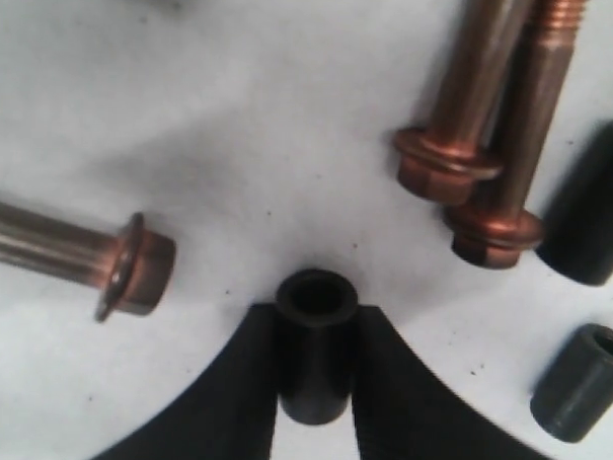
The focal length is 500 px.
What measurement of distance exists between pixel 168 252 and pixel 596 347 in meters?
0.120

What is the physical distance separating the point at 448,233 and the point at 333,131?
4.0cm

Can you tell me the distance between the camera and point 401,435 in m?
0.069

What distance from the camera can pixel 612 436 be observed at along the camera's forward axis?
0.628 feet

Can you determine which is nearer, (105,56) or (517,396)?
(105,56)

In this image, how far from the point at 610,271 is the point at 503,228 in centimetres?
3.2

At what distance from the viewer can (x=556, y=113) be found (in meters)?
0.103

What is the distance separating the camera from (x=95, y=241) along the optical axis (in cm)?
8.9

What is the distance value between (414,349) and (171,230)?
7.5 centimetres

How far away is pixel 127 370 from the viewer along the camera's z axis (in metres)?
0.119

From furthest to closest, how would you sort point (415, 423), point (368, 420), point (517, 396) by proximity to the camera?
point (517, 396) > point (368, 420) > point (415, 423)

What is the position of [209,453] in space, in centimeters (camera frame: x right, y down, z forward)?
(-1.2, 2.8, 6.4)

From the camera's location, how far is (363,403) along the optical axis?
10.1 centimetres

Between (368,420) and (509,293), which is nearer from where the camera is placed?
(368,420)

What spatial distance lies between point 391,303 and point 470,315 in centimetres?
2.4

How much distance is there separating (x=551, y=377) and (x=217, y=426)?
0.121 metres

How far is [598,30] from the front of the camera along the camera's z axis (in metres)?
0.094

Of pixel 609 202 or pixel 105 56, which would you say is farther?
pixel 609 202

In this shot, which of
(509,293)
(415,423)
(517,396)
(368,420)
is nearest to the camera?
(415,423)

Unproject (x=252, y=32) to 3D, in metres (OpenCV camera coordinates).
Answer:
(-0.009, -0.032, 0.081)

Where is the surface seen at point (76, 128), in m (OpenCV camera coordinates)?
(-0.039, -0.017, 0.084)

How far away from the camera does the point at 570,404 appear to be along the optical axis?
149 mm

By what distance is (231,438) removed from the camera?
0.223 ft
